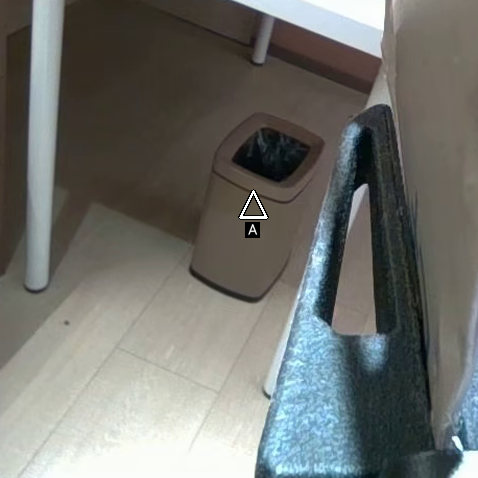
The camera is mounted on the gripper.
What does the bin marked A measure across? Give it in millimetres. My estimate is 173 mm.
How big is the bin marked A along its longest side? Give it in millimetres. My estimate is 354 mm.
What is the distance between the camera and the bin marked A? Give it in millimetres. Somewhere near 1177 mm.
